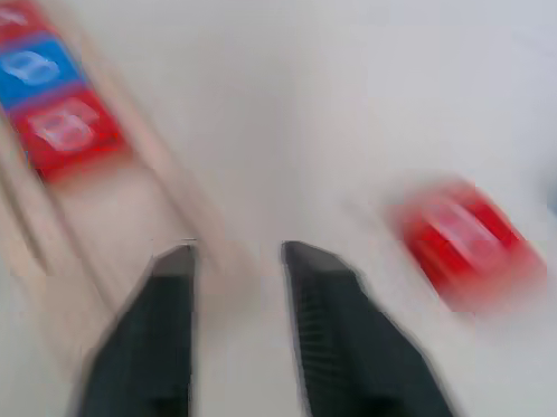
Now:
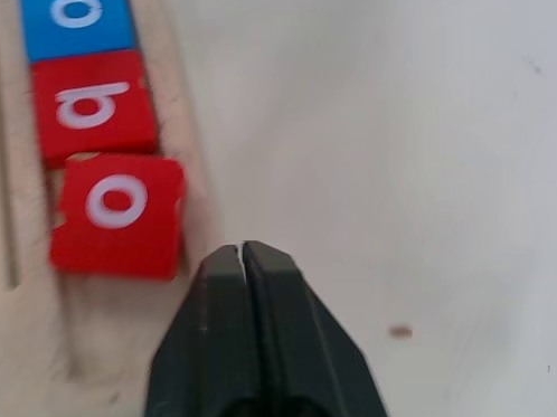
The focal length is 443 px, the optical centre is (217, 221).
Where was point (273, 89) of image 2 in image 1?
[194, 74]
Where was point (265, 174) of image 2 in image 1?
[209, 127]
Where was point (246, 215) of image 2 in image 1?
[205, 155]
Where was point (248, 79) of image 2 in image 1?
[174, 72]
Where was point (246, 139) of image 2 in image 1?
[187, 109]
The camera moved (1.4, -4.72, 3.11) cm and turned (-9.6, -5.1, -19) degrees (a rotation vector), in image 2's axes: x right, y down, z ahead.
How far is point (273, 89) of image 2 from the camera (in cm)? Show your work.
In image 1: (194, 74)
Lens distortion: small
Without the rotation = (194, 74) rotated by (9.6, 5.1, 19) degrees = (298, -6)
Shift in y = -6 - 89 = -95 px
Pixels from centre = -6 - 221 = -227 px
Depth = (focal length * move down - pixels from centre * move ahead) / shift = (443 * (-4.72) - (-227) * 3.11) / (-95) = (-2090.96 - (-705.97)) / (-95) = -1384.99 / (-95) = 14.6 cm
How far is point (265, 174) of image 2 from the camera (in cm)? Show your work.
In image 1: (209, 127)
Lens distortion: small
Without the rotation = (209, 127) rotated by (9.6, 5.1, 19) degrees = (294, 56)
Shift in y = 56 - 174 = -118 px
Pixels from centre = 56 - 221 = -165 px
Depth = (focal length * move down - pixels from centre * move ahead) / shift = (443 * (-4.72) - (-165) * 3.11) / (-118) = (-2090.96 - (-513.15)) / (-118) = -1577.81 / (-118) = 13.4 cm
